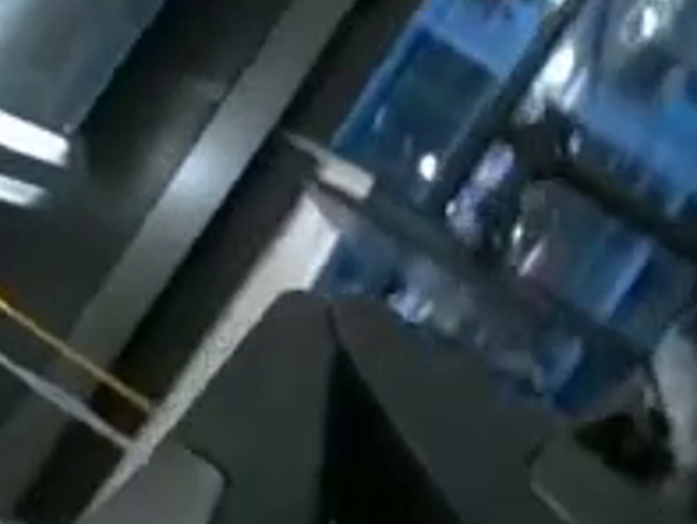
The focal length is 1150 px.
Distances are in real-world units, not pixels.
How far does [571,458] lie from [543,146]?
1.64 metres

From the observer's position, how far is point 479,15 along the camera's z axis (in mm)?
3869

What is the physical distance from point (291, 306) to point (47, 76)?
10.988 feet

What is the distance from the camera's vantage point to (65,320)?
143.15 inches

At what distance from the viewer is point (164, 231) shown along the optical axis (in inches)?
142.23

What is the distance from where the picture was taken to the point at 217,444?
2.91 inches

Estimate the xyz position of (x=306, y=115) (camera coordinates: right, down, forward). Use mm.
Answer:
(-147, -488, 3782)

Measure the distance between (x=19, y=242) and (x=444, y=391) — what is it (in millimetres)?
3717

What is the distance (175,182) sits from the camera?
3.60 meters

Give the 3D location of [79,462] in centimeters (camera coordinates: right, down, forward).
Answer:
(-86.3, 63.2, 367.7)

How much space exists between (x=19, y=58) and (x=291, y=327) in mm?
3208

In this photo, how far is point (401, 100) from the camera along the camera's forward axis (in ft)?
12.72

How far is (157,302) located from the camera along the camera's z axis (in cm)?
369.4

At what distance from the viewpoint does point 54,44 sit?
3228 mm

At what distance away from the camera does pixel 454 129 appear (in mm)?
3876

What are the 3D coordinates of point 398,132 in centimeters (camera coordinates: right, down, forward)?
(15.7, -43.8, 388.0)
